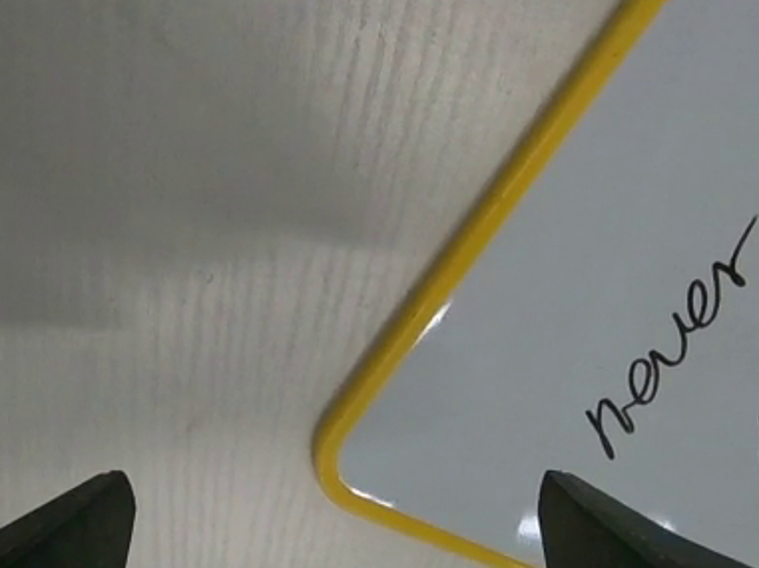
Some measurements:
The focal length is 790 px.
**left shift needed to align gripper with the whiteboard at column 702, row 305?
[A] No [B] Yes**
A

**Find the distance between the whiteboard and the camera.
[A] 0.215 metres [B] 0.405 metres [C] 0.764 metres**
A

